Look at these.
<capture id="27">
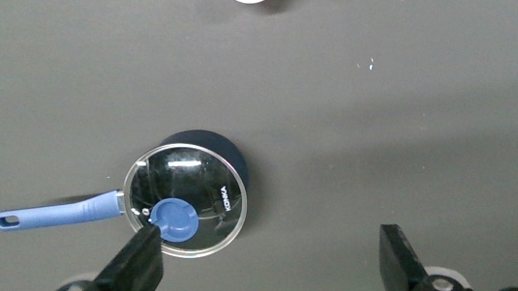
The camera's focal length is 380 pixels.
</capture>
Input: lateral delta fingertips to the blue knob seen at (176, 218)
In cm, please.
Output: 13.7 left
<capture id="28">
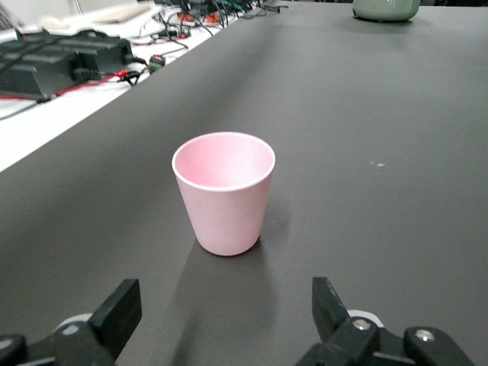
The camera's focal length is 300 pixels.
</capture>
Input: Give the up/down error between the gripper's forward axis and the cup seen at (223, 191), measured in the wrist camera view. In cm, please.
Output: 5.6 up
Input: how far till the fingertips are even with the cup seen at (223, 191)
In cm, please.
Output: 3.3
